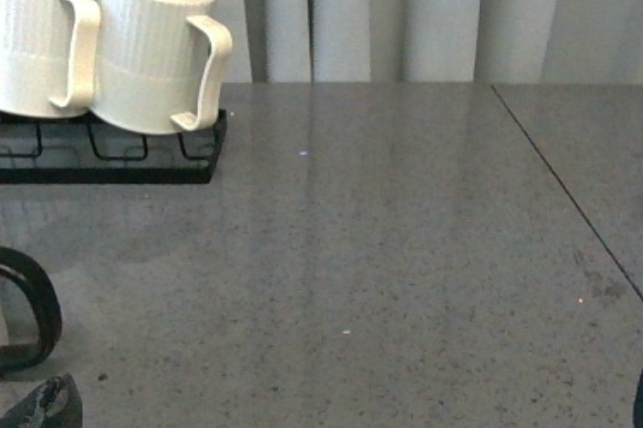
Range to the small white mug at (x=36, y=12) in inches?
roughly 18.0 inches
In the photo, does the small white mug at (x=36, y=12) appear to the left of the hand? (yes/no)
yes
